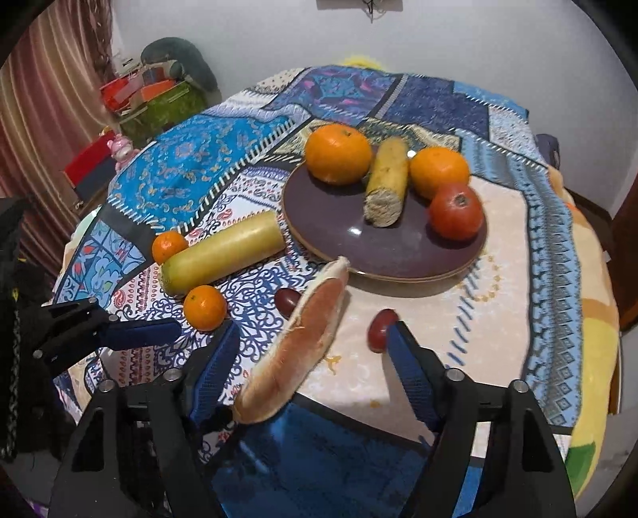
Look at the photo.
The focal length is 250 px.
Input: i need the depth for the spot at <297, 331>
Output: 4.8 inches.
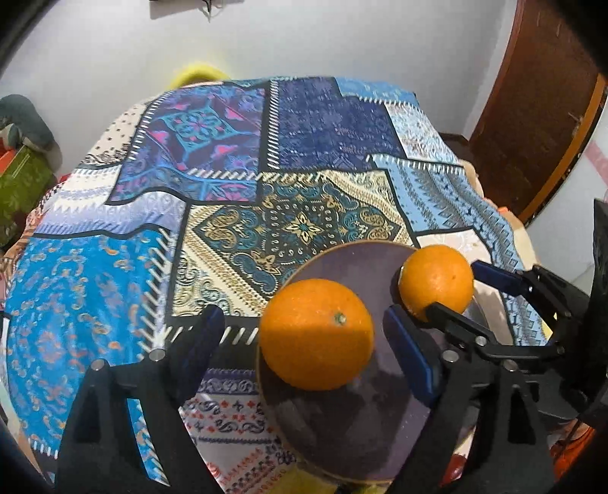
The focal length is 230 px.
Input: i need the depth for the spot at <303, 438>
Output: 4.2 inches.
